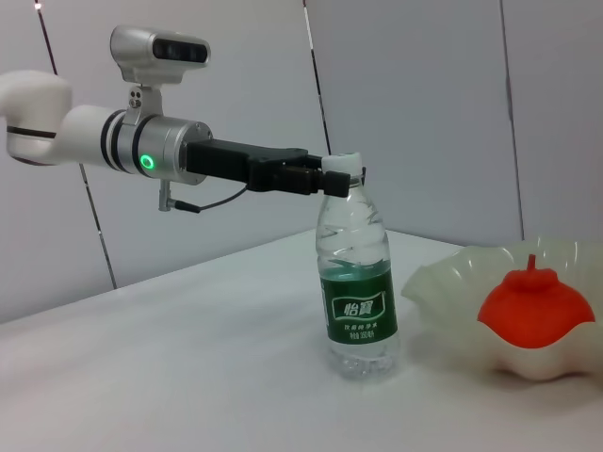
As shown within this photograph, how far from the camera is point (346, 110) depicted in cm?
96.6

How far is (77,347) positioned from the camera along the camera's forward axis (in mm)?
678

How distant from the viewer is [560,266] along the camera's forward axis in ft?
1.789

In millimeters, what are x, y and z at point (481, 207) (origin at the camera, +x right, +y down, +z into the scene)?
(224, -25, 738)

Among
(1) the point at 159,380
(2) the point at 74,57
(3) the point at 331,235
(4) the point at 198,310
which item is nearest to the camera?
(3) the point at 331,235

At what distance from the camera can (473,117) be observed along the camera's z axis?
2.330ft

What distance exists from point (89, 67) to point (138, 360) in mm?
474

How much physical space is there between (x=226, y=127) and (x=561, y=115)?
1.775ft

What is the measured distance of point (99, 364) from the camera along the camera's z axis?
0.618 m

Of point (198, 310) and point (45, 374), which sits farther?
point (198, 310)

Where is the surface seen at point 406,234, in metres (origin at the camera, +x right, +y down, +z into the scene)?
(0.152, 0.012, 0.882)

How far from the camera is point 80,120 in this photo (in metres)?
0.515

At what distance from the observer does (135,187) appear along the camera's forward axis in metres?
0.914

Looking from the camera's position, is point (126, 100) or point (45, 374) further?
point (126, 100)

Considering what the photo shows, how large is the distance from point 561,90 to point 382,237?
28.0cm

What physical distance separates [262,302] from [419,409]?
326mm

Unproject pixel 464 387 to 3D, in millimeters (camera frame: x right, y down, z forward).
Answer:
(120, 123, 439)

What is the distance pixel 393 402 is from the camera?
17.20 inches

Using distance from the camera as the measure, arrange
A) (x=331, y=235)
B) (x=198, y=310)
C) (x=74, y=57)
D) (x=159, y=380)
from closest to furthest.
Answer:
1. (x=331, y=235)
2. (x=159, y=380)
3. (x=198, y=310)
4. (x=74, y=57)

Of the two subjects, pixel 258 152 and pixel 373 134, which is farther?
pixel 373 134

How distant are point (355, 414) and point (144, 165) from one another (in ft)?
0.889

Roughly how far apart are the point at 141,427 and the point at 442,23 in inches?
22.52

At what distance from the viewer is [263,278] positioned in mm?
809
